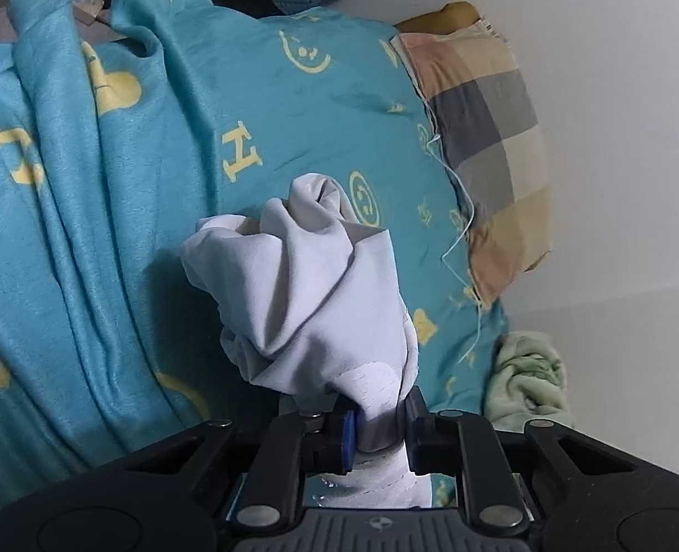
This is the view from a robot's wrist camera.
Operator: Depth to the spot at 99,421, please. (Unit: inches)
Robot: 6.3 inches
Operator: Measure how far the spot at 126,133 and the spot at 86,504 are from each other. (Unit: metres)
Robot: 0.197 metres
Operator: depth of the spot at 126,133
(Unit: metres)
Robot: 0.197 metres
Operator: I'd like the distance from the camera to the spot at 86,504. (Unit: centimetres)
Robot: 5.6 centimetres
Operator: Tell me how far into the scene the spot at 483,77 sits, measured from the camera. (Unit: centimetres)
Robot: 87.9 centimetres
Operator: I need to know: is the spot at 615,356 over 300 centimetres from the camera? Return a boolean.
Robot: false
